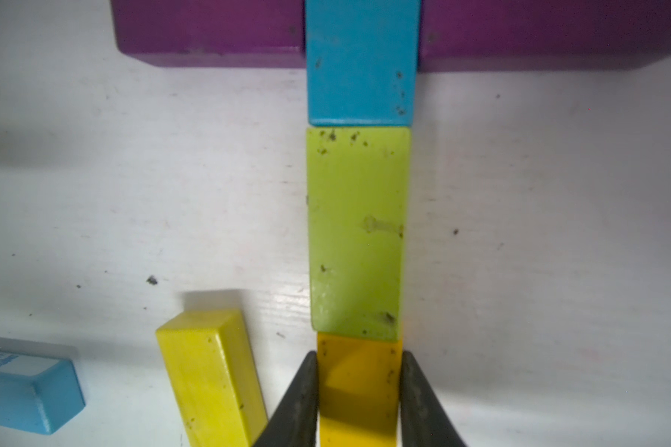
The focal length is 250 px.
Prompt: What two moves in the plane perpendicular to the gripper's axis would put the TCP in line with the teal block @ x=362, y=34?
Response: 0.001 metres to the right; 0.099 metres up

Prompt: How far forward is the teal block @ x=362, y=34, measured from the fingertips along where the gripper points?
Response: roughly 0.014 metres

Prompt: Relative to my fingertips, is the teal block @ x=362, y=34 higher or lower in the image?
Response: higher

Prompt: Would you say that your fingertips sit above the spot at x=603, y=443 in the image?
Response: yes

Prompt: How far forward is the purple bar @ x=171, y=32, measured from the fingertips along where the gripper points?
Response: roughly 0.025 metres

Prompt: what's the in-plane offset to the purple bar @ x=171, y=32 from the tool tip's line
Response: 0.054 metres to the left; 0.101 metres up

